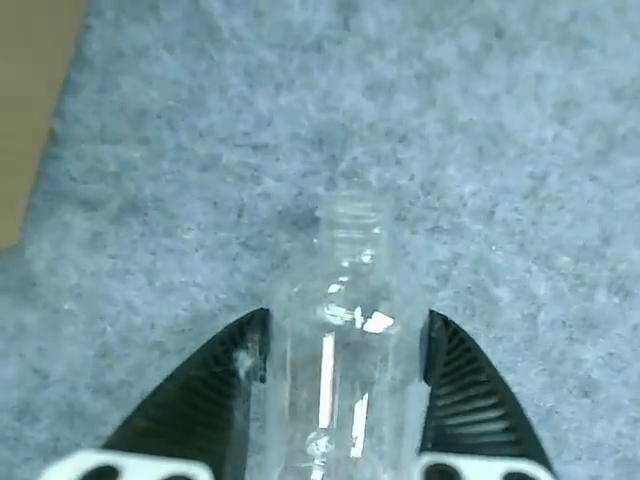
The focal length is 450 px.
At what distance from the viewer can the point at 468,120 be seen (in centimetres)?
11.7

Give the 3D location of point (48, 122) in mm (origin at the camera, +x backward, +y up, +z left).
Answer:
(-112, 29, 70)

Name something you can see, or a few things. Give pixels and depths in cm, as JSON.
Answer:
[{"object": "uncapped bottle", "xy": [347, 235], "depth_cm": 12.6}]

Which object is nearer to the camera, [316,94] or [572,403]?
[316,94]

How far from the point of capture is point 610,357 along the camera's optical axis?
141 mm

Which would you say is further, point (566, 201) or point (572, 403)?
point (572, 403)

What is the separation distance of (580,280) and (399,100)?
0.247 ft

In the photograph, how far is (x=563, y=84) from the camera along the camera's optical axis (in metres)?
0.114

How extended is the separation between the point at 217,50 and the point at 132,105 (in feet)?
0.086

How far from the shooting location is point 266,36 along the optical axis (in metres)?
0.110

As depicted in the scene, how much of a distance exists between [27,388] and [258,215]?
97 millimetres

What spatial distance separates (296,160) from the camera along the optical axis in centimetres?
12.0

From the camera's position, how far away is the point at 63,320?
13.7cm

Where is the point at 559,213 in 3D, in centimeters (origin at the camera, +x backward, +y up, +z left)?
(-12.6, 0.8, -6.3)

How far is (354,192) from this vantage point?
0.123 m

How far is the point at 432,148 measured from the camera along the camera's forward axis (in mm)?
119

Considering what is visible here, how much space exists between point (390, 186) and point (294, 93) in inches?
1.38
